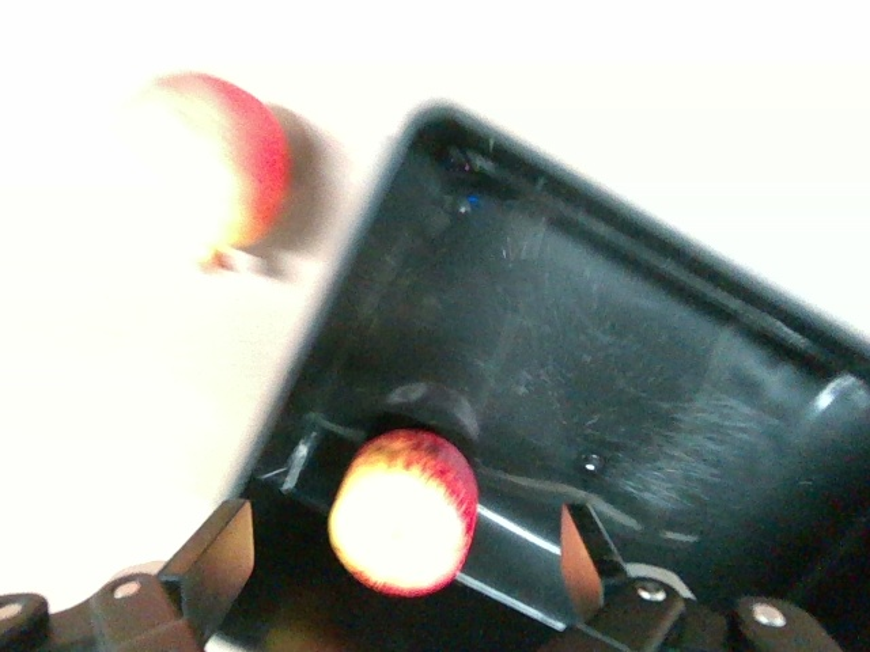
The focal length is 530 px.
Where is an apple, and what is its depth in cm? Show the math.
Location: (404, 511)
Edge pixels: (338, 489), (473, 534)
Span in the image = √((473 - 338)² + (534 - 489)²) = 142 px
Physical span ≈ 6.9 cm
Distance = focal length × physical span / span in the image = 530 × 6.9 / 142 = 25.8 cm
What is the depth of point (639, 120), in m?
0.249
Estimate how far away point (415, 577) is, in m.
0.250
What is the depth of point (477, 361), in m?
0.290
